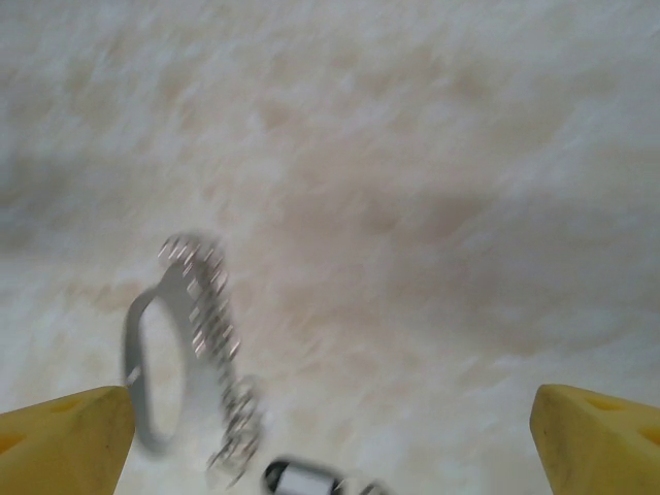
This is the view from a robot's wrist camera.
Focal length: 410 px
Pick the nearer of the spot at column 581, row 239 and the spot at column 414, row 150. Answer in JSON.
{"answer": "spot at column 581, row 239"}
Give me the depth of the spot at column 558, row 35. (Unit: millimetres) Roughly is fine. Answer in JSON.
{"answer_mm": 309}
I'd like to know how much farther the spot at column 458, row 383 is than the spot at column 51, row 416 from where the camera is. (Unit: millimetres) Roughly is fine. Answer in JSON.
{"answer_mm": 163}
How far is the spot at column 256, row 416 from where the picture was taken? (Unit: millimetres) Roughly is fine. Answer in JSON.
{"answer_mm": 262}
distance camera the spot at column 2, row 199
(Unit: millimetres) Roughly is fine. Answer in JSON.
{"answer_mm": 402}
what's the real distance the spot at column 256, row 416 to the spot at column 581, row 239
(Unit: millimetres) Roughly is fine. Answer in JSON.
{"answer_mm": 235}
